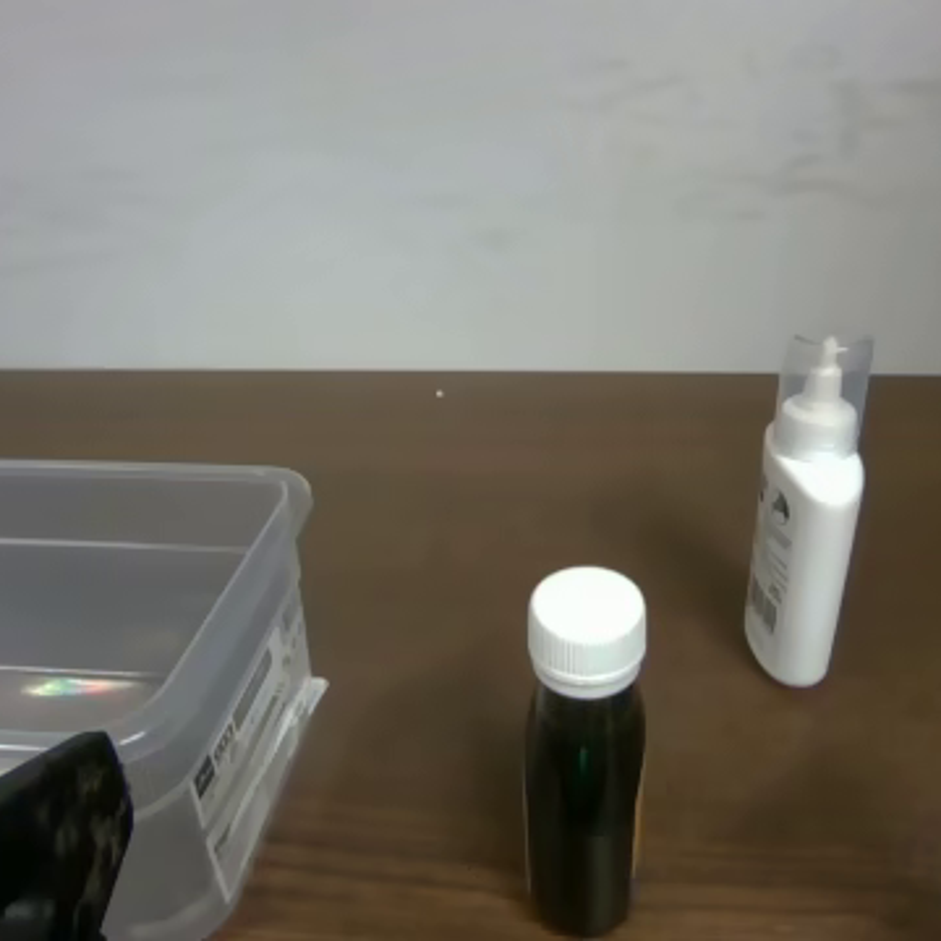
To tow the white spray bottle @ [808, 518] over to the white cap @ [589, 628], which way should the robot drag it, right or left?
Left

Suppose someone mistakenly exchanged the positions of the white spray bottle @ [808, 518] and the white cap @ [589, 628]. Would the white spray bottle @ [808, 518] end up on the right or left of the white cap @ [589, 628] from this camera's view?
Left

